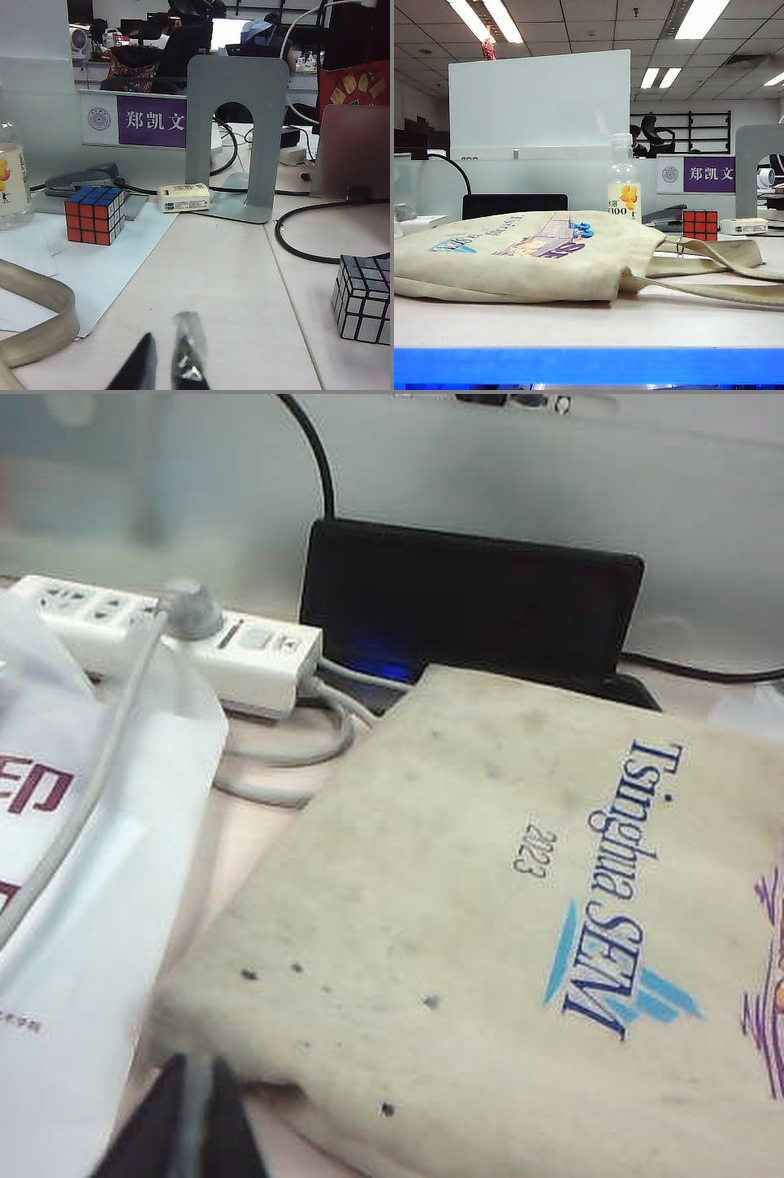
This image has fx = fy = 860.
**Question:** Is 90 centimeters more than the distance from the fingertips to the power strip at (172, 637)?
**Answer:** Yes.

